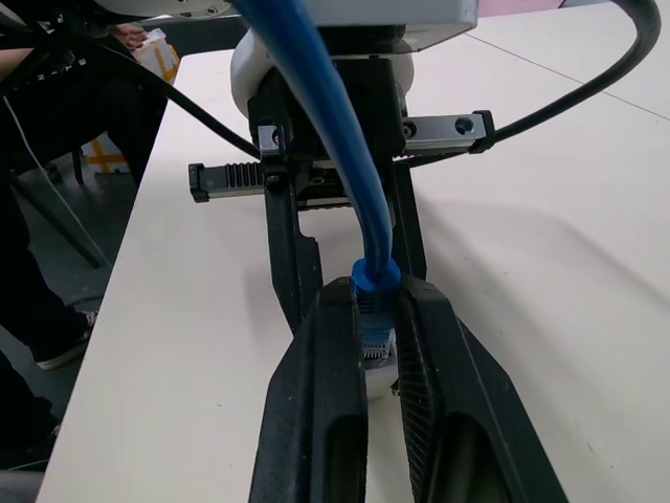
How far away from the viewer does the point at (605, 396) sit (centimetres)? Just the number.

13.4

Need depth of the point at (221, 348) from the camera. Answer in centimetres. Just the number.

16.3

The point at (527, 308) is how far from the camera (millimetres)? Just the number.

165

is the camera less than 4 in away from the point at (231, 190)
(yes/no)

No

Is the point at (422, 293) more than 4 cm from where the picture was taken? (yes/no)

Yes

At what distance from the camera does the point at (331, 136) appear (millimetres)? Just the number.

60

